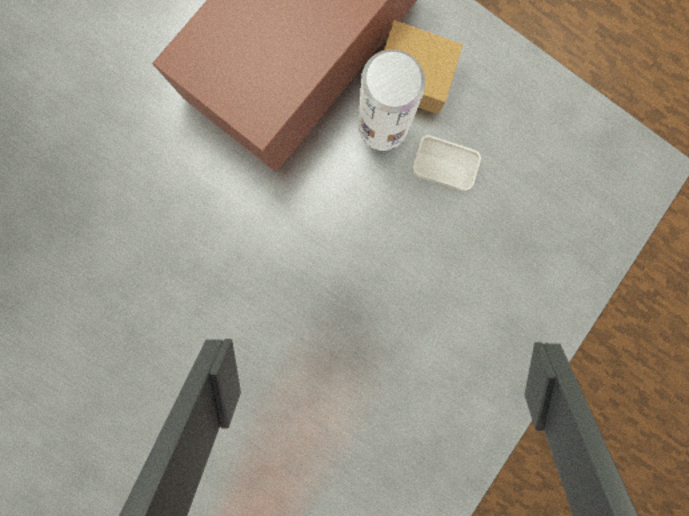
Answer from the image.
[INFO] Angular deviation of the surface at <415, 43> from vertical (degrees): 90
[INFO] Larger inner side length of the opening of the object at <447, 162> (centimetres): 6
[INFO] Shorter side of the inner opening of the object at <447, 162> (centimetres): 4
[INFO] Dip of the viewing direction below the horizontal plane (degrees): 87
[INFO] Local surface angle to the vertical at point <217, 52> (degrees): 90
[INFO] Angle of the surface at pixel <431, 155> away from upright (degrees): 90
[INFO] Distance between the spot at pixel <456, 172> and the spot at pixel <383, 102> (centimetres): 16
